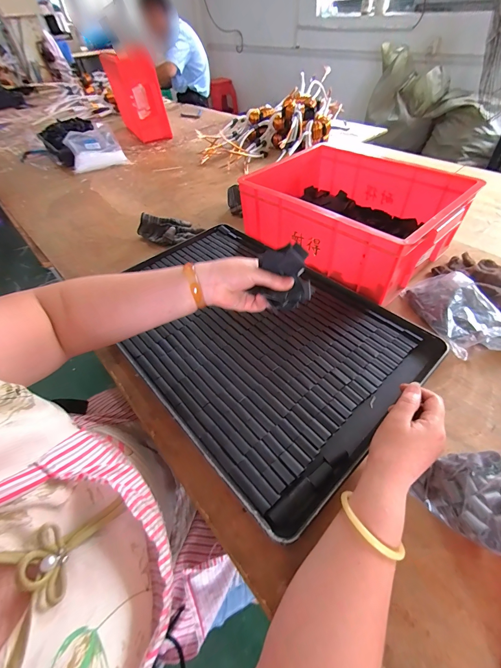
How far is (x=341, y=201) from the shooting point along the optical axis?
0.750 meters

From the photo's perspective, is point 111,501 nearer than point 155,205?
Yes

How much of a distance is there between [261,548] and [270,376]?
0.724 ft

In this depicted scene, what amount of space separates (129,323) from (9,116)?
8.751 ft

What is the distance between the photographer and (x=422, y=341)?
470 mm

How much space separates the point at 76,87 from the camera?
2.069m

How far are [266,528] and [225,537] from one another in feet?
0.215

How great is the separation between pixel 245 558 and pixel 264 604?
0.046 metres

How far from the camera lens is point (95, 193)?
1.021 metres

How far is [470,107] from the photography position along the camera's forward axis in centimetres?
183.0

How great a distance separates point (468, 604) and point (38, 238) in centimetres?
112.4

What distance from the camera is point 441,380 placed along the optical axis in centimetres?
43.8

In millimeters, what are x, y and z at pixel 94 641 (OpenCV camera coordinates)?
(-107, 210, 193)

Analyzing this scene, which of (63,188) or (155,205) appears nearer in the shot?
(155,205)

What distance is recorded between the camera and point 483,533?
25.9 cm

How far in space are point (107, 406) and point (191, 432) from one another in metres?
0.228

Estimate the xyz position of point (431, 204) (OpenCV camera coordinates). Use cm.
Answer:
(39.3, -28.1, 62.0)

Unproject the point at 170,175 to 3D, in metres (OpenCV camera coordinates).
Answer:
(-0.296, -0.588, 1.070)

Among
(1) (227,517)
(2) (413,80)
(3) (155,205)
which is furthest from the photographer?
(2) (413,80)

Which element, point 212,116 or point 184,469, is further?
point 212,116

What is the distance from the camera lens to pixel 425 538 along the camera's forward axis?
1.029 ft

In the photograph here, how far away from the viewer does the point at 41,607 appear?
198mm

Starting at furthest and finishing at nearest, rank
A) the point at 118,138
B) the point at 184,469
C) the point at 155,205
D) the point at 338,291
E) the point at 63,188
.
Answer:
1. the point at 118,138
2. the point at 63,188
3. the point at 155,205
4. the point at 338,291
5. the point at 184,469
